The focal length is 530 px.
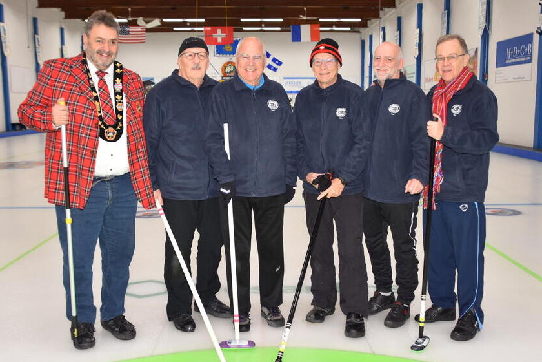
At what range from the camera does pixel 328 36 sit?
26500 mm

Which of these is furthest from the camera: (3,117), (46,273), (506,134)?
(3,117)

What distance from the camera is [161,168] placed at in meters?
3.05

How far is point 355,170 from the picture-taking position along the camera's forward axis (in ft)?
9.52

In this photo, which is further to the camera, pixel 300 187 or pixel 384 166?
pixel 300 187

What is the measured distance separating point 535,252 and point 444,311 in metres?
1.85

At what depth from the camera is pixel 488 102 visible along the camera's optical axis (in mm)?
2790

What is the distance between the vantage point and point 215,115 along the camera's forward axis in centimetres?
291

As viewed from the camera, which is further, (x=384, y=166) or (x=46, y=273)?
(x=46, y=273)

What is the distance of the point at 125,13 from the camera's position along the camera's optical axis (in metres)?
22.9

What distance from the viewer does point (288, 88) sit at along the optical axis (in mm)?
27819

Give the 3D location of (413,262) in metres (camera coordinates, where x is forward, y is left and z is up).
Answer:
(3.12, -0.85, -0.48)

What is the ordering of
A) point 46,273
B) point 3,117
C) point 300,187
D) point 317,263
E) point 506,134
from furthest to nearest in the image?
1. point 3,117
2. point 506,134
3. point 300,187
4. point 46,273
5. point 317,263

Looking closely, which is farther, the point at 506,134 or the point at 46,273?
the point at 506,134

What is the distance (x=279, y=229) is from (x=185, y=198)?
0.58m

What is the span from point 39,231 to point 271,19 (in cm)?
1991

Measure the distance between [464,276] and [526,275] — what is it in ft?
4.31

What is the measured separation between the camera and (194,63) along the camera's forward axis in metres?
3.00

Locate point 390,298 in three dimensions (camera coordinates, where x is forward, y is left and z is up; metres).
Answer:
(3.34, -0.76, -0.74)

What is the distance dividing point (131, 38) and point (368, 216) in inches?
699

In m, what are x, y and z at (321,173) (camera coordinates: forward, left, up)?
(3.07, -0.30, 0.04)

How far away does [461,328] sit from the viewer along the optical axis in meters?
2.90

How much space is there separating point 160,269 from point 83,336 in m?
1.39
